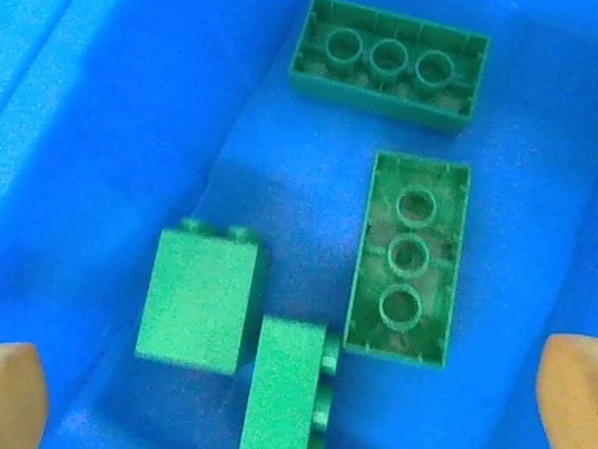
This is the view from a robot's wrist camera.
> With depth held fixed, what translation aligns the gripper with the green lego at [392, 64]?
1.5 inches right, then 0.2 inches up.
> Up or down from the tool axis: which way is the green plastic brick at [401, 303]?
Down.
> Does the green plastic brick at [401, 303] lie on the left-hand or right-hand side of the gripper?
Right.
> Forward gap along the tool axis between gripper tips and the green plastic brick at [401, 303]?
About 3.2 inches.
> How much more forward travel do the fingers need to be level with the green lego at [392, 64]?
About 5.4 inches.
